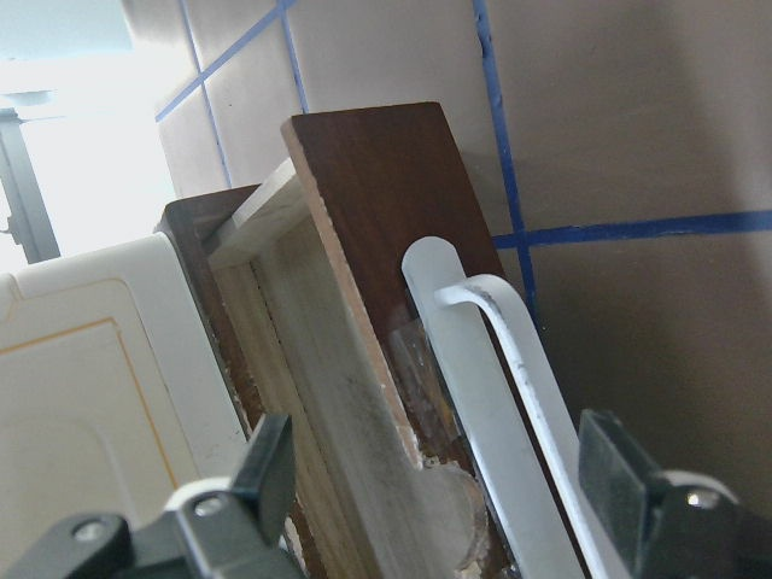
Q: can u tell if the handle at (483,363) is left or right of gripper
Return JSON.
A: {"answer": "right"}
